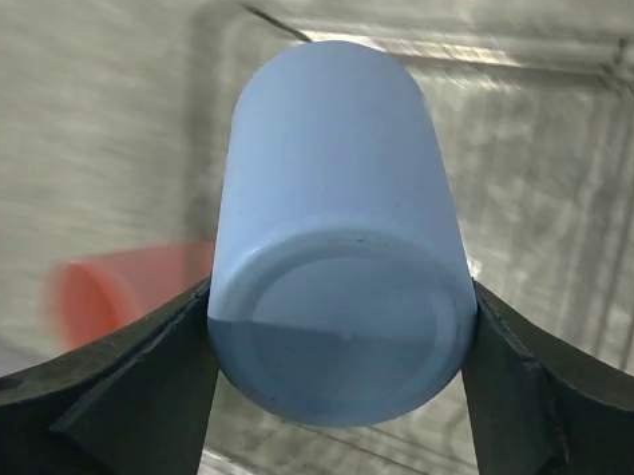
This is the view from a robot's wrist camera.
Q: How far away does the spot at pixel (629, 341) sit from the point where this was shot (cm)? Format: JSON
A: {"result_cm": 32.8}
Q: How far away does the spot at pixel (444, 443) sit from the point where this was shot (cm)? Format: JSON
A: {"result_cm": 40.9}
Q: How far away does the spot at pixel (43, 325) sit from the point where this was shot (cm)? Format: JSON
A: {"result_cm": 61.1}
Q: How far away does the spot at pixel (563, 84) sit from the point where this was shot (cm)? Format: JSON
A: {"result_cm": 31.2}
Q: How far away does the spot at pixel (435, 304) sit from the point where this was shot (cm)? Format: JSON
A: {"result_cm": 10.6}
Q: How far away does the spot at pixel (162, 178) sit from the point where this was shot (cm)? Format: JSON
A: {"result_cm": 47.9}
